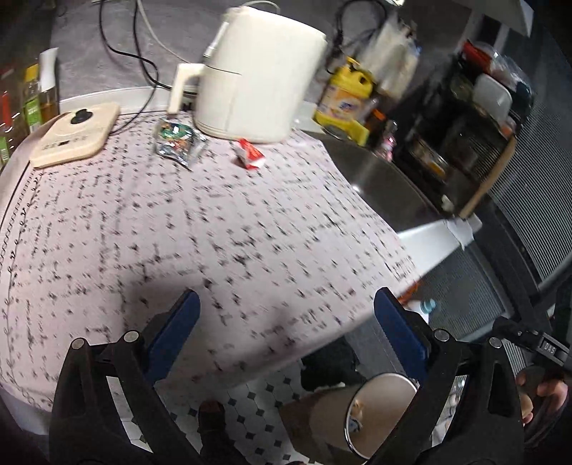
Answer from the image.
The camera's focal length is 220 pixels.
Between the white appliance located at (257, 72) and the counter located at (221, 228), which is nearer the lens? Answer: That's the counter.
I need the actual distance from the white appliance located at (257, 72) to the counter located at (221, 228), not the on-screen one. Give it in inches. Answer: I get 10.2in.
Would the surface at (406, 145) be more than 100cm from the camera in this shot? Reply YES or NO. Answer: NO.
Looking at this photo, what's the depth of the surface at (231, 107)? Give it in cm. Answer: The depth is 32.9cm.
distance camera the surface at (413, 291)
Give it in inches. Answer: Depth: 31.5in.
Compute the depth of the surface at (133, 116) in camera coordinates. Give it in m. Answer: Maybe 0.361m.
